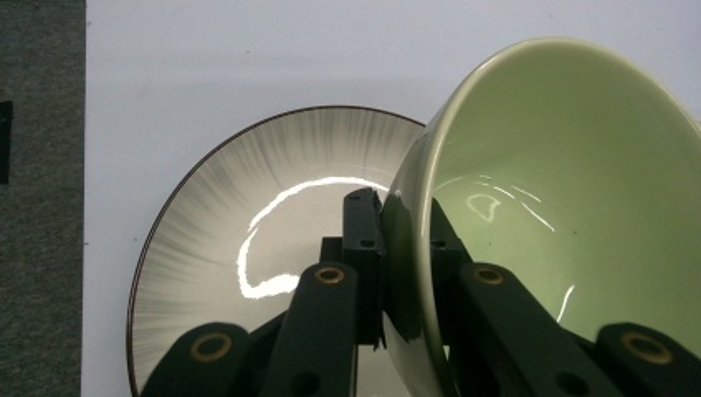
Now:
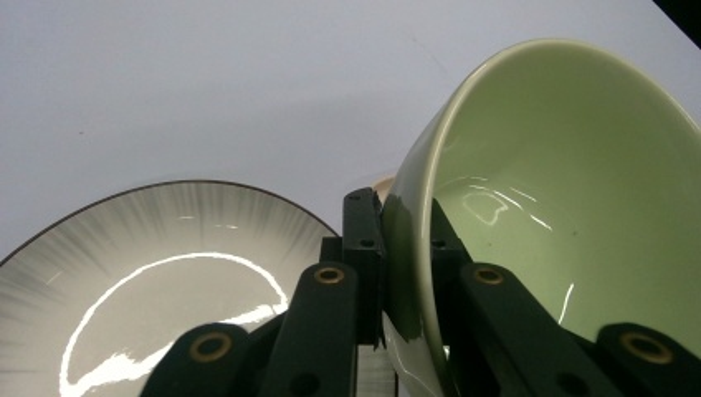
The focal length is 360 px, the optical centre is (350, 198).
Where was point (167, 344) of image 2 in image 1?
hidden
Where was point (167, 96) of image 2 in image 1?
[322, 31]
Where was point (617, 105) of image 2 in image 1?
moved
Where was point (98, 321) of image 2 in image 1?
[270, 231]
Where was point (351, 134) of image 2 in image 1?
hidden
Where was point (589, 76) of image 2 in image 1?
moved
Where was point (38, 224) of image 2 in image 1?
[213, 131]
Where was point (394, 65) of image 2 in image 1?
[530, 37]
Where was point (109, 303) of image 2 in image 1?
[280, 216]
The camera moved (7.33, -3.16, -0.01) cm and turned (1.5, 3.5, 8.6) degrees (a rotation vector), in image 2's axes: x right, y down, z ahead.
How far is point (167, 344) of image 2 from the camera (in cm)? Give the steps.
Match in image 1: hidden, so can't triangulate
Depth by eye ≈ 17.2 cm
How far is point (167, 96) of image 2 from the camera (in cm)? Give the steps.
Match in image 1: (322, 31)
Lens distortion: small
Without the rotation = (322, 31) rotated by (-1.5, -3.5, -8.6) degrees = (276, 49)
Disparity in x = 276 - 167 = 109 px
Pixels from centre = 276 - 350 = -74 px
Depth = (focal length × move right - pixels from centre × move ahead) / disparity = (360 × 7.33 - (-74) × (-0.01)) / 109 = (2638.8 - 0.74) / 109 = 2638.06 / 109 = 24.2 cm
